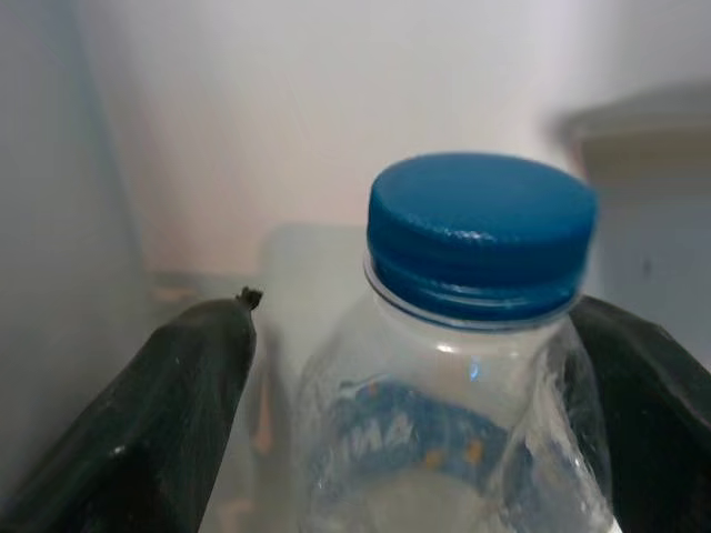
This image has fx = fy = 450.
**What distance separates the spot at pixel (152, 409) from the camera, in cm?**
6.0 cm, roughly.

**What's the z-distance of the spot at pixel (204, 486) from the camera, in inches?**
2.9 in, roughly.

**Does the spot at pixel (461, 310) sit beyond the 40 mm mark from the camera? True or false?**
true

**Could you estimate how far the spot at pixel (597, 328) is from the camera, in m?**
It's about 0.075 m away.

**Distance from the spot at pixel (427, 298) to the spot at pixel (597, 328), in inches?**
Looks like 1.4 in.

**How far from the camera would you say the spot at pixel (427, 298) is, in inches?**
The depth is 2.4 in.

